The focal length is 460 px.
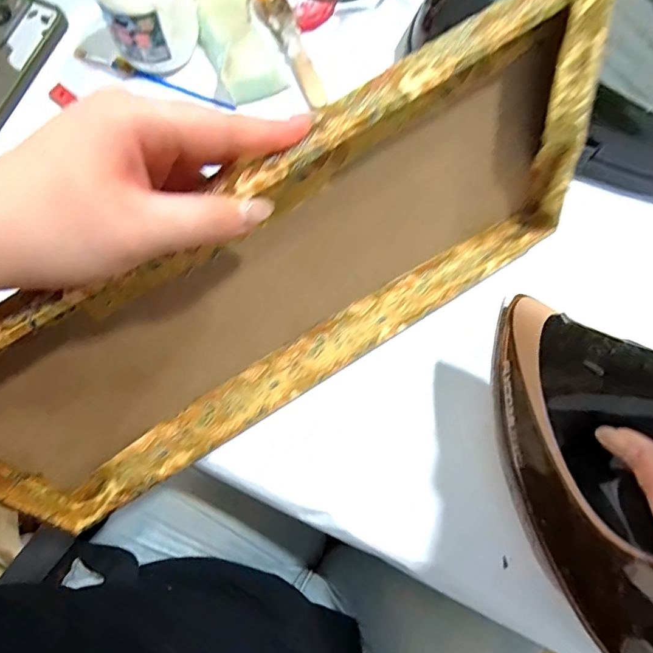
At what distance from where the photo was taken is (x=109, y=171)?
18.7 centimetres

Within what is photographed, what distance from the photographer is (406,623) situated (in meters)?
0.440

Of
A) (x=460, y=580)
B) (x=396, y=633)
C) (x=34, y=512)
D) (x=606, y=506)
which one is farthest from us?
(x=396, y=633)

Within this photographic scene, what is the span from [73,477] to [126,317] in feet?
0.454

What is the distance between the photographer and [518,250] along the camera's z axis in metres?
0.384

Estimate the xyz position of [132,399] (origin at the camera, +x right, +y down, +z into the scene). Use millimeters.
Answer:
(-132, 50, 298)

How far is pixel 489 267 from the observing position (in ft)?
1.235

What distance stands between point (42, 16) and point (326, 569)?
64.9 cm

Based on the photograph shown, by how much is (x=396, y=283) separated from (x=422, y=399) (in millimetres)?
96

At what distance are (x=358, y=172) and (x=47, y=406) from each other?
9.28 inches

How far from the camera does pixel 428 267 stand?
0.370 m

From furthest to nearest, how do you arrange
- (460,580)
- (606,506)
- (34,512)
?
1. (460,580)
2. (34,512)
3. (606,506)

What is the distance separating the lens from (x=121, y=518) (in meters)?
0.468

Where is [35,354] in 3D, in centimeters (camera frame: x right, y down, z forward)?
(-16.3, 1.6, 24.2)

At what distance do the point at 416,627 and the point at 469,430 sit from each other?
9.03 inches

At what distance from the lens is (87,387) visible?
0.898 feet

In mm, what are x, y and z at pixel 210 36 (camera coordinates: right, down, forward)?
(-108, -259, 437)

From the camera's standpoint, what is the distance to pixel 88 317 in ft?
0.805

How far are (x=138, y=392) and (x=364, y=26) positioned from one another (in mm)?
406

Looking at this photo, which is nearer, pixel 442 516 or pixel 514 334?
pixel 514 334

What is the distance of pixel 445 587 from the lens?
0.343 meters

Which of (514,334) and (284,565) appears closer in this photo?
(514,334)

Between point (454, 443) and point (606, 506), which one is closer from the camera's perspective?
point (606, 506)
